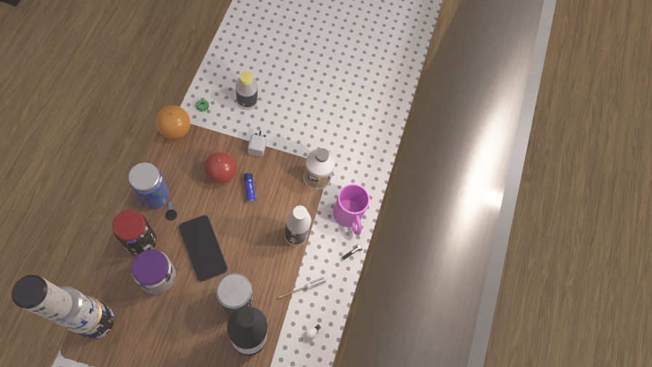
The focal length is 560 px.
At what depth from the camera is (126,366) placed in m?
1.189

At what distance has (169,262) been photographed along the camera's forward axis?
1198mm

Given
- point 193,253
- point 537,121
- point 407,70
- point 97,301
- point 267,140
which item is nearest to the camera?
point 97,301

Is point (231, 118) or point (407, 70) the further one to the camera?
point (407, 70)

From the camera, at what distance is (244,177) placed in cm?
136.0

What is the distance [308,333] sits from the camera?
1.232 metres

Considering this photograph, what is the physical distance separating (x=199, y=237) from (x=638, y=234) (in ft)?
6.672

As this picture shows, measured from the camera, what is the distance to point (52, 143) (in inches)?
91.88

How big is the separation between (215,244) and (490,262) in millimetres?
722

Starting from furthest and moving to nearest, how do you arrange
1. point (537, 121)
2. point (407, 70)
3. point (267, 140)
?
point (537, 121), point (407, 70), point (267, 140)

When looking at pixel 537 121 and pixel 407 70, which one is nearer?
pixel 407 70

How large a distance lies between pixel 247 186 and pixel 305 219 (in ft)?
0.724

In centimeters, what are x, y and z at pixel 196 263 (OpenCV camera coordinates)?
(-29.3, 18.3, 127.6)

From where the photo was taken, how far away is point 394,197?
2215mm

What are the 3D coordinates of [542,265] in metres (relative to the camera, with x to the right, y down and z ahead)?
(0.911, 0.344, 2.364)

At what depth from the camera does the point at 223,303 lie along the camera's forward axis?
45.29 inches

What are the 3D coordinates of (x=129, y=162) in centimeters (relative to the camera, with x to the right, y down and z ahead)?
(-81.7, -8.9, 234.0)

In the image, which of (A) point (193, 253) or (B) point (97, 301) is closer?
(B) point (97, 301)

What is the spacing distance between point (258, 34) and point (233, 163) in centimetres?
41.6

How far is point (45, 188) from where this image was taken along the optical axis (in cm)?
226.1

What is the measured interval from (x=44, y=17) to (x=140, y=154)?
830 millimetres

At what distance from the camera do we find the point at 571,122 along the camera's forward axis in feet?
8.668

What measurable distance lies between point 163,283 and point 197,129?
1.350 feet
